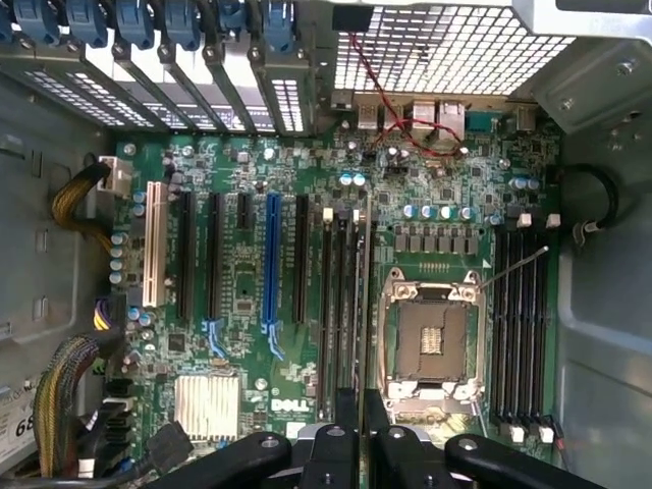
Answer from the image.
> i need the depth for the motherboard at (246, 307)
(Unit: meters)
Around 0.288 m.
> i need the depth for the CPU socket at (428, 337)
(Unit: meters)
Around 0.289 m.
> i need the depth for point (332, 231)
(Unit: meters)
Around 0.287 m.
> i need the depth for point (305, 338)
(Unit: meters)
Around 0.289 m.
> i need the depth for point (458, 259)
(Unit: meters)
Around 0.290 m.
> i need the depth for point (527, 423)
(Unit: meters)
Around 0.277 m.
